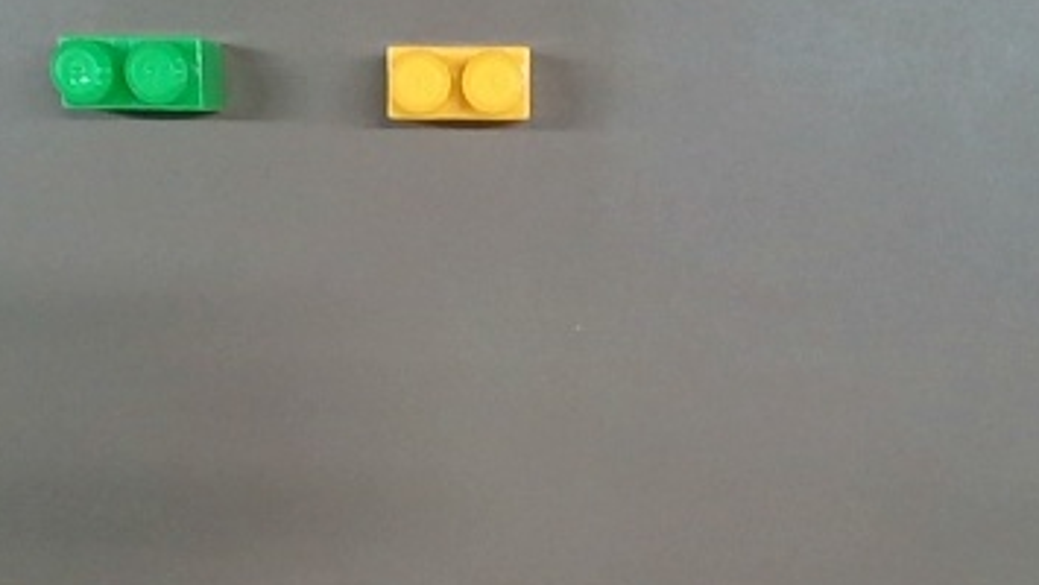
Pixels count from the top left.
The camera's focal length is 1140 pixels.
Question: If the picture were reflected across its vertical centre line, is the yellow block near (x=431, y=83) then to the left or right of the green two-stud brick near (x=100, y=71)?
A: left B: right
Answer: A

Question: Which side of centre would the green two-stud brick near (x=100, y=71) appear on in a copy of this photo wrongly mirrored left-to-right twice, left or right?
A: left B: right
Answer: A

